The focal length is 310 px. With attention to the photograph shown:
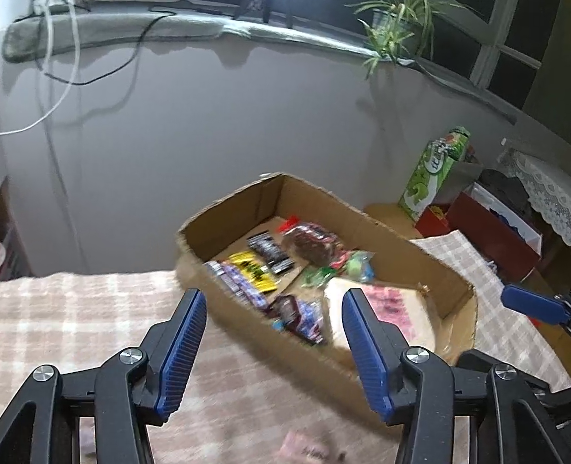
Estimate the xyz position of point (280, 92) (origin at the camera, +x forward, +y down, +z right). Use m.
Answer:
(0.596, -0.286, -0.009)

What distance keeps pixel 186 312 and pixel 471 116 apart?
1.047m

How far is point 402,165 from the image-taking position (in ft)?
2.877

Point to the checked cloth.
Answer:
(1, 334)

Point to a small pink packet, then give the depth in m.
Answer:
[308, 449], 0.190 m

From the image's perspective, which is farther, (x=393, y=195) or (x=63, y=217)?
(x=393, y=195)

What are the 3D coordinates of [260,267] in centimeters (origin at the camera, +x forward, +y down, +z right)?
(30.2, 3.4, -2.5)

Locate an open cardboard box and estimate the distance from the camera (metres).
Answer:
(453, 284), 0.293 metres

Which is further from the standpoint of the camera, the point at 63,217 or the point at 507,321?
the point at 63,217

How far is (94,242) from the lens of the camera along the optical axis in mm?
671

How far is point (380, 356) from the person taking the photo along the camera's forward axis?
82 millimetres

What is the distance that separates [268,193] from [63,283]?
0.236 m

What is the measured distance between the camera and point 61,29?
1.121ft

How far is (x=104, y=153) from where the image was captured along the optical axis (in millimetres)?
543

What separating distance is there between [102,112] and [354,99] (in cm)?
54.6

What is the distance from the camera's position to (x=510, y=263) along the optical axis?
703mm

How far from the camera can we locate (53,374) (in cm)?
6.1

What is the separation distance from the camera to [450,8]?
124.6cm

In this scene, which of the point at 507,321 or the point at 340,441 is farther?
the point at 507,321

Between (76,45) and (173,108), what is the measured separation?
0.760ft

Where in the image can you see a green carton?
(433, 172)
